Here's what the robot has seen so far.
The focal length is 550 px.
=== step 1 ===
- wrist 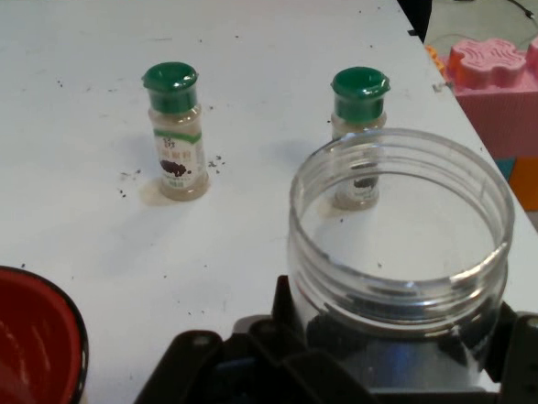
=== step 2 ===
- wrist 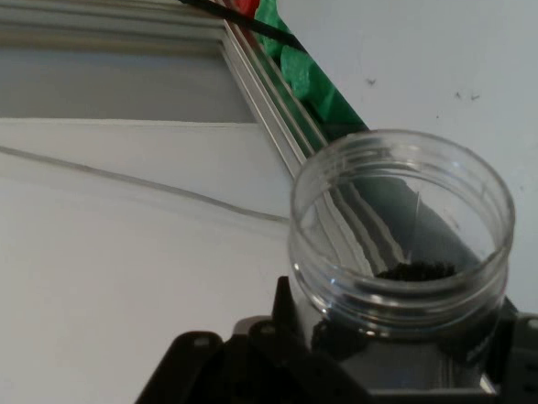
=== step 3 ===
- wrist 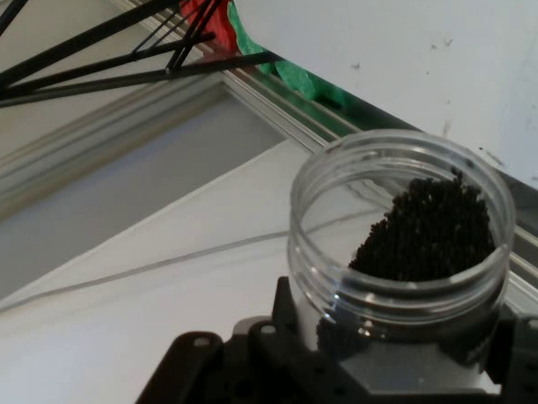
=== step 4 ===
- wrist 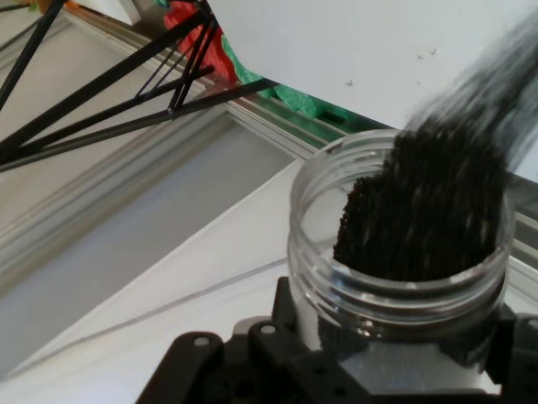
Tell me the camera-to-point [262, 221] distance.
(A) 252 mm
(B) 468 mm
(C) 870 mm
C
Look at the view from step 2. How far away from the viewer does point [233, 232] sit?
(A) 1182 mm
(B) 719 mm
B
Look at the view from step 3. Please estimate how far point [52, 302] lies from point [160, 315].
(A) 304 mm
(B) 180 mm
B
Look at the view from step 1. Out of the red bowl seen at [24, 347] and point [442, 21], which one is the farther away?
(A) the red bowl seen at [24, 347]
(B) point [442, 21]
B
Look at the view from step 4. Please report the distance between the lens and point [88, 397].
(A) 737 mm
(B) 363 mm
A
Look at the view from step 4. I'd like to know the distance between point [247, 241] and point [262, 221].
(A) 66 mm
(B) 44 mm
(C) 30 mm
B
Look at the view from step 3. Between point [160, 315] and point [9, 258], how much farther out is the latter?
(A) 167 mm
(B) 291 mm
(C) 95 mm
A
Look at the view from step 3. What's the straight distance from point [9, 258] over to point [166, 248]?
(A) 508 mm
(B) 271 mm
B
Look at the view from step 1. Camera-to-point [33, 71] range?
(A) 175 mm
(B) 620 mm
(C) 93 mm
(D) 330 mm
B
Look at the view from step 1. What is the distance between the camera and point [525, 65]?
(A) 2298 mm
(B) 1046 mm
B
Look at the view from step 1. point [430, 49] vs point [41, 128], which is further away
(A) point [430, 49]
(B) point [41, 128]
A
